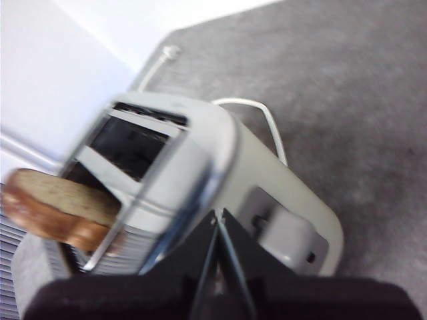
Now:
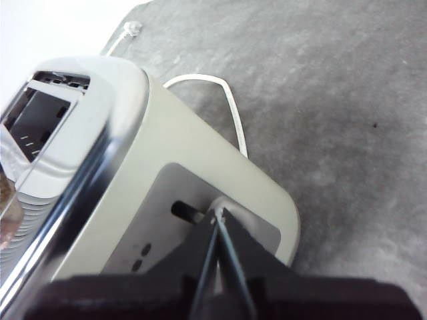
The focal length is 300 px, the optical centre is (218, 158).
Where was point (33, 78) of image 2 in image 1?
[112, 107]
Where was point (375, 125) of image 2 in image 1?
[410, 152]
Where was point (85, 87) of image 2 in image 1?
[179, 123]
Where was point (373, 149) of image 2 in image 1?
[408, 172]
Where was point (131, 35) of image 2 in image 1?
[170, 58]
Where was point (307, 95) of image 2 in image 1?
[346, 122]
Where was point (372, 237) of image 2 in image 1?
[409, 250]
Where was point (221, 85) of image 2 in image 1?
[261, 109]
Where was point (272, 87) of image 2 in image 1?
[311, 113]
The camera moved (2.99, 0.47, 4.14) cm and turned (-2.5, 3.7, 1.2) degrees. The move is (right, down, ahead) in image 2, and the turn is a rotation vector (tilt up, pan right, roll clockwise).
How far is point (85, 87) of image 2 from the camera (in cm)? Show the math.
Same point in image 1: (179, 123)
Lens distortion: small
Corrected for the turn = (179, 123) rotated by (2.5, -3.7, -1.2) degrees = (158, 110)
Disparity in x = 158 - 85 = 73 px
Pixels from centre = 158 - 218 = -60 px
Depth = (focal length * move right - pixels from centre * move ahead) / disparity = (300 * 2.99 - (-60) * 4.14) / 73 = (897 - (-248.4)) / 73 = 1145.4 / 73 = 15.7 cm
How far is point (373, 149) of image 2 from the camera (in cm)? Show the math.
Same point in image 1: (408, 172)
Lens distortion: small
Corrected for the turn = (408, 172) rotated by (2.5, -3.7, -1.2) degrees = (382, 155)
Disparity in x = 382 - 373 = 9 px, too small to triangulate
Depth by eye: about 23.4 cm
